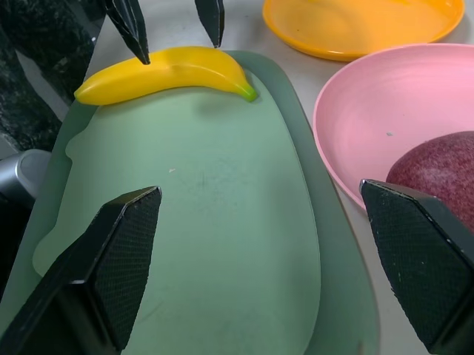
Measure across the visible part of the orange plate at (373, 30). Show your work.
Real size ~ 16.5 cm
Endpoints: (272, 30), (451, 30)
Size in the image = 451 - 272 = 179 px
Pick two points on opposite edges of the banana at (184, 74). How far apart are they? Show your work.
Real size ~ 13.9 cm
Endpoints: (89, 77), (244, 73)
Size in the image = sqrt((244 - 89)**2 + (77 - 73)**2) = 155 px
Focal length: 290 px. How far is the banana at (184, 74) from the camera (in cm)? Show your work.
Depth = focal length * real size / size in the image = 290 * 13.9 / 155 = 26.0 cm
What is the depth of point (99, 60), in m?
0.351
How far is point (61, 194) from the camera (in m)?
0.223
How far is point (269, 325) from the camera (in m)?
0.150
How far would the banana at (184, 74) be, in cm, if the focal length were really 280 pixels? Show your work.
Depth = focal length * real size / size in the image = 280 * 13.9 / 155 = 25.1 cm
